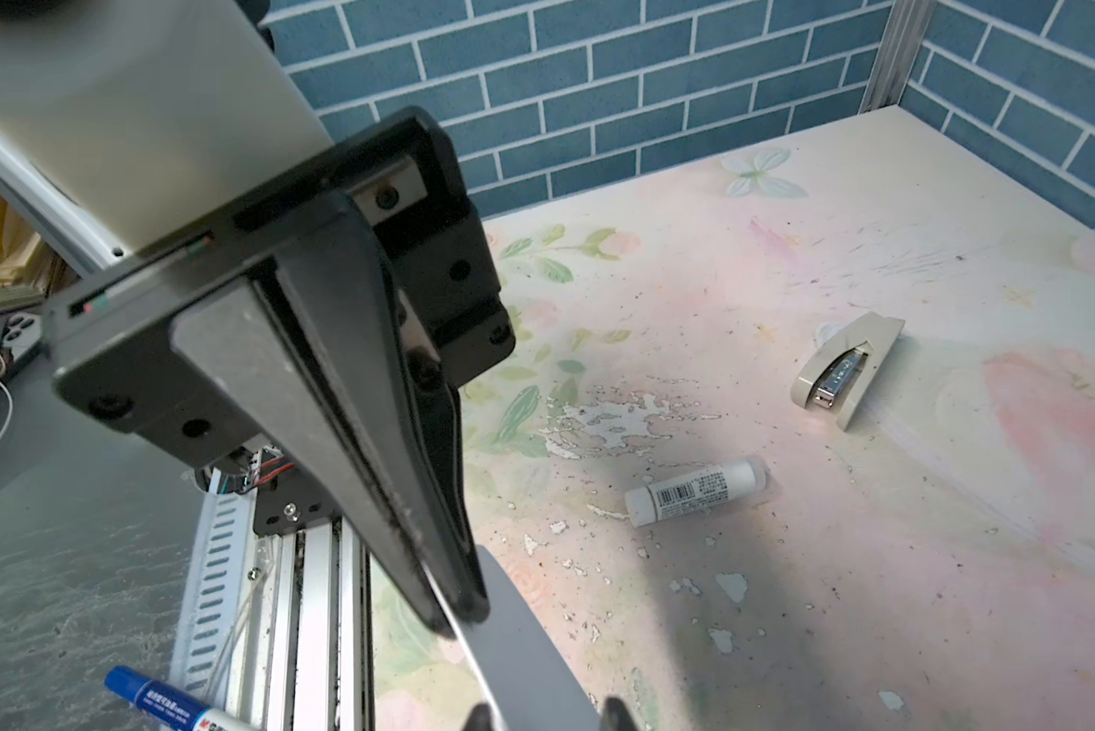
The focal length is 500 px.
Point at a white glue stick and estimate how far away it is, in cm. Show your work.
Pixel: (714, 484)
Edges: (627, 511), (764, 469)
Span in pixels = √((764 - 627)² + (511 - 469)²) = 143 px
Physical span ≈ 10.5 cm
Distance from the camera = focal length · physical span / span in pixels = 500 · 10.5 / 143 = 36.7 cm
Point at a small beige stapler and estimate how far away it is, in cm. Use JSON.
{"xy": [837, 373], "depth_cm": 39.5}
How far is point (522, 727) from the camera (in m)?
0.085
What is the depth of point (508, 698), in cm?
8.8
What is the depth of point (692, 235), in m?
0.553
